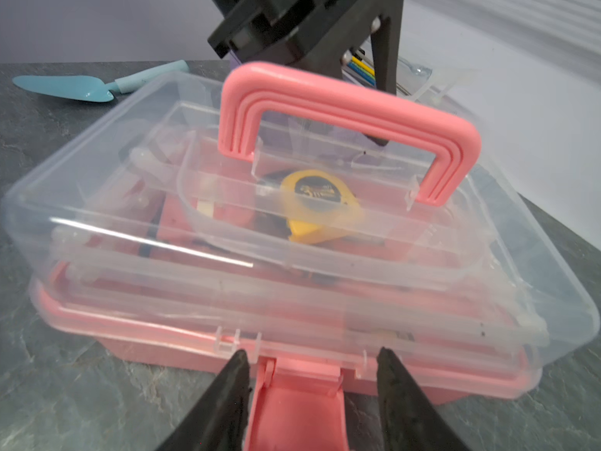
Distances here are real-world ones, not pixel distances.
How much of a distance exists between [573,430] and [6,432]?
38.0cm

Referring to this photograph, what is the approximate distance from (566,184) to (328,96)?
505 millimetres

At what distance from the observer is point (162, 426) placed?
162 millimetres

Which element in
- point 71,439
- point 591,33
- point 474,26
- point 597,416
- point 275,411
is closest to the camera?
point 275,411

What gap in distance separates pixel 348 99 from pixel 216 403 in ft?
0.34

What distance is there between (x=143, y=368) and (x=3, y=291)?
0.387 feet

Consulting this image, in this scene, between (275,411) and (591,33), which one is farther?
(591,33)

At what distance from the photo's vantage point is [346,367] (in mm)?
134

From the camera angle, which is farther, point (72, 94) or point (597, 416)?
point (72, 94)

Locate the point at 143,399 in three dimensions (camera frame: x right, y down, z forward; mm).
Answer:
(-98, 102, 168)

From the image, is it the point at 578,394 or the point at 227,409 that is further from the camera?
the point at 578,394

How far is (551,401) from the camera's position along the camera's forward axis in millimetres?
208

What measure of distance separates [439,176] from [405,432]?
103 mm

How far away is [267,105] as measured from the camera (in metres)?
0.11

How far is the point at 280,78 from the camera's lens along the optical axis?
9.9cm

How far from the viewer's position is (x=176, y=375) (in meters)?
0.18

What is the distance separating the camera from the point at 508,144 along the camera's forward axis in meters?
0.44

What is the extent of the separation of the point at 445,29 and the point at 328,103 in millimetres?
555

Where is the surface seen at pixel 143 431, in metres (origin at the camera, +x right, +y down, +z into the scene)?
(-0.093, 0.113, 0.159)

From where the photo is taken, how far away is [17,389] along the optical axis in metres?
0.16

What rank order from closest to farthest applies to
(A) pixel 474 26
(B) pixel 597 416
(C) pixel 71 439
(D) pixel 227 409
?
(D) pixel 227 409, (C) pixel 71 439, (B) pixel 597 416, (A) pixel 474 26

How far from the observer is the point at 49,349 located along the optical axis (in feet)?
0.58

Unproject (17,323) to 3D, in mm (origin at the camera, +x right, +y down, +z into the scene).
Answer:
(-191, 62, 184)
